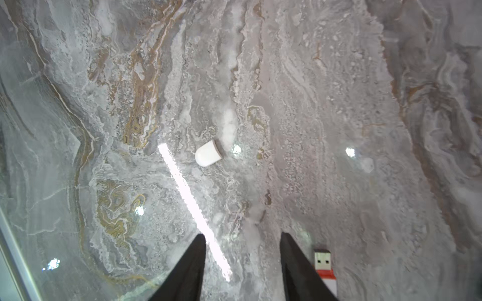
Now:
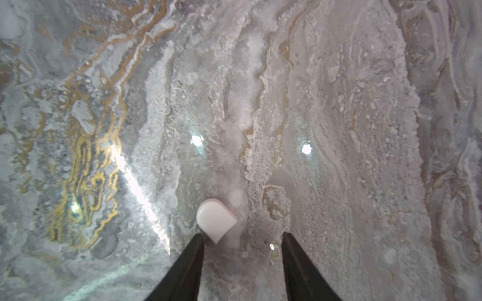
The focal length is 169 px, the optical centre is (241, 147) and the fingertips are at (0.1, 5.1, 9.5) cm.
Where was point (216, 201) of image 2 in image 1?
[215, 118]
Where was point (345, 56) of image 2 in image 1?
[306, 5]
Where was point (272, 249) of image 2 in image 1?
[256, 153]
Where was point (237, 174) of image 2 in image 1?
[228, 99]
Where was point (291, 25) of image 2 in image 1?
out of view
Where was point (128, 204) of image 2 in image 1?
[162, 121]
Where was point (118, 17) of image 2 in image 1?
[156, 12]
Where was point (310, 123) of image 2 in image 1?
[281, 58]
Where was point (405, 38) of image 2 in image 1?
out of view
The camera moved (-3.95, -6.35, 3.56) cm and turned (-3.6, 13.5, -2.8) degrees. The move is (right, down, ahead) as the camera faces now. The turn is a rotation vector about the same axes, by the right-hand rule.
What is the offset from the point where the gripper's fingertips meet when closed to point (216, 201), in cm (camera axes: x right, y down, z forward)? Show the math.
In image 1: (215, 118)
Lens distortion: small
Corrected for the turn = (215, 118) rotated by (3.6, -13.5, 2.8) degrees = (173, 102)
Parallax in y = 102 − 201 = -99 px
Pixels from centre = 102 − 147 = -45 px
Depth = (focal length × move down − pixels from centre × move ahead) ÷ parallax = (169 × (-6.35) − (-45) × 3.56) ÷ (-99) = (-1073.15 − (-160.2)) ÷ (-99) = -912.95 ÷ (-99) = 9.2 cm
Right of the camera ≈ -1.3 cm
Down from the camera ≈ 2.7 cm
Offset = (right, down, depth) − fingertips = (-1.3, 2.7, 9.2) − (0.1, 5.1, 9.5) = (-1.4, -2.4, -0.3) cm
Between the fingers? no
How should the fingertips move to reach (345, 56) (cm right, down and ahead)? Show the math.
In image 1: (306, 5)
Lens distortion: small
Corrected for the turn = (306, 5) rotated by (3.6, -13.5, 2.8) degrees = (272, -1)
Parallax in x = 272 − 345 = -73 px
Pixels from centre = 272 − 241 = 31 px
Depth = (focal length × move right − pixels from centre × move ahead) ÷ parallax = (169 × (-3.95) − 31 × 3.56) ÷ (-73) = (-667.55 − 110.36) ÷ (-73) = -777.91 ÷ (-73) = 10.7 cm
Right of the camera ≈ 6.6 cm
Down from the camera ≈ -5.4 cm
Offset = (right, down, depth) − fingertips = (6.6, -5.4, 10.7) − (0.1, 5.1, 9.5) = (6.5, -10.5, 1.2) cm
Between the fingers? no
